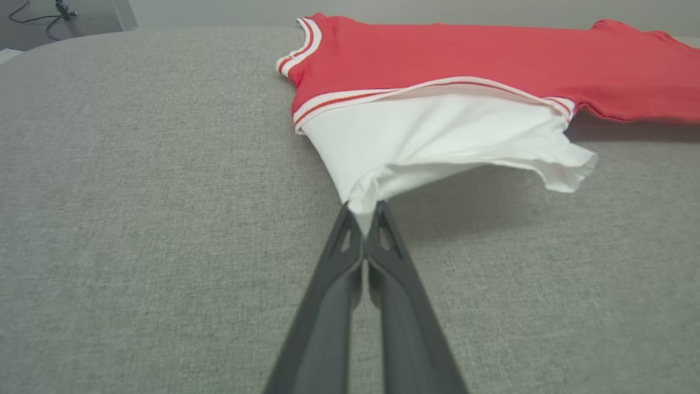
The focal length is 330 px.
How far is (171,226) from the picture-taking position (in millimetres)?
160

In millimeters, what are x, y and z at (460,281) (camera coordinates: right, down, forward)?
(49, 38, 150)

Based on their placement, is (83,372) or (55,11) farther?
(55,11)

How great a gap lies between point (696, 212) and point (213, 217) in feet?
0.87

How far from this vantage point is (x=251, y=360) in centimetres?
12.8

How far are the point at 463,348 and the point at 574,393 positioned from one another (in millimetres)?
44

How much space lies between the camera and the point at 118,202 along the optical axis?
0.17 m

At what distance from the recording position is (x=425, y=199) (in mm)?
176

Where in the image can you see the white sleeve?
[434, 138]

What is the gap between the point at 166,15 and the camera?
0.45 meters

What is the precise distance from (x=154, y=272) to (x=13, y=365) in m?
0.06

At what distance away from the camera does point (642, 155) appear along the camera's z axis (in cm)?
20.7

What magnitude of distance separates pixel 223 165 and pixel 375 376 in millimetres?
131

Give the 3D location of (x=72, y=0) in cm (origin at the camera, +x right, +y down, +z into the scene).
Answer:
(-96.5, -68.2, 109.3)

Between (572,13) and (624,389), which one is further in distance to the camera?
(572,13)

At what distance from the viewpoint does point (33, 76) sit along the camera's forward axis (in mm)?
246

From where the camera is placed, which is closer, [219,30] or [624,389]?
[624,389]

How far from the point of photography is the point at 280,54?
26.5cm
